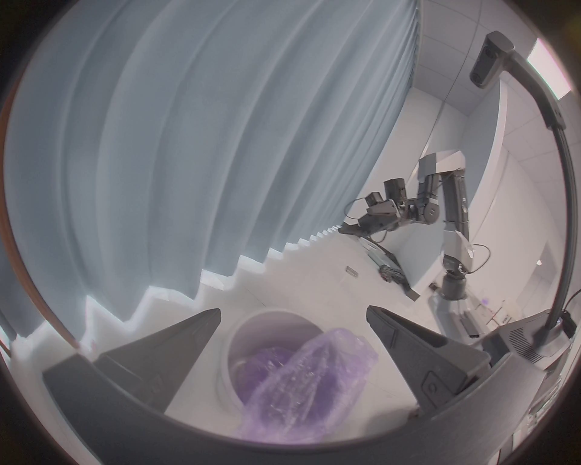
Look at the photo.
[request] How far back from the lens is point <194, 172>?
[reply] About 25.8 centimeters.
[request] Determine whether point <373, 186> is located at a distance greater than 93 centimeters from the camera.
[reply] Yes.
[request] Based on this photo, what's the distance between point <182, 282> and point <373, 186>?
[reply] About 242.4 centimeters.
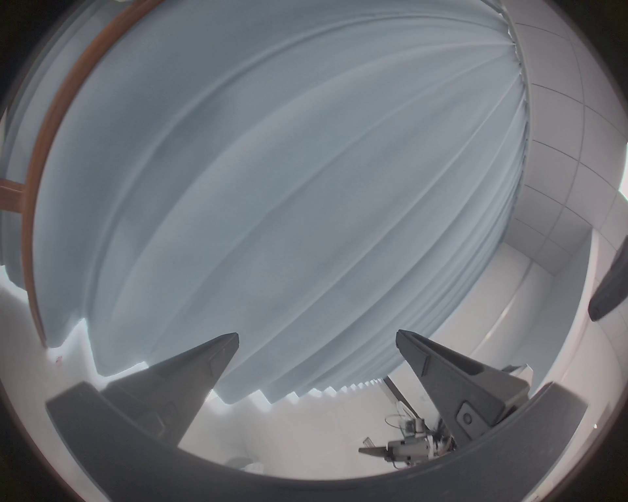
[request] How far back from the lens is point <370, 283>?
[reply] About 37.1 centimeters.
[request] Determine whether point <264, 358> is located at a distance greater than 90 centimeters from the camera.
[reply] No.
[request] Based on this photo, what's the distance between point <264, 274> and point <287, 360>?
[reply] About 25.7 centimeters.
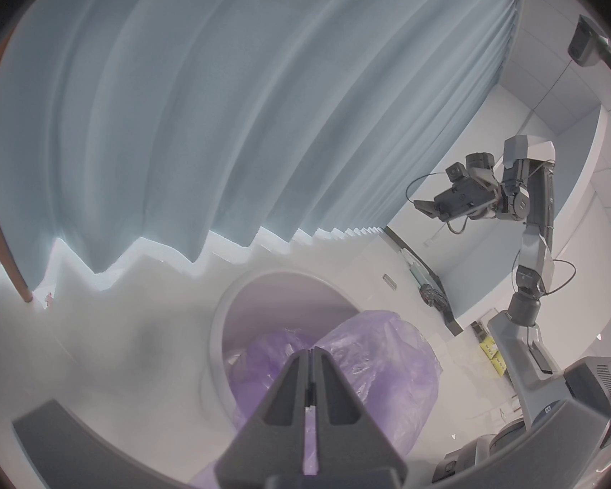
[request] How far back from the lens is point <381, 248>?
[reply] About 159.7 centimeters.
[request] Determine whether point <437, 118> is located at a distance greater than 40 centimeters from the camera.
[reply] Yes.
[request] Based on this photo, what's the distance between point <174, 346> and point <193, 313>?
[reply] About 8.6 centimeters.
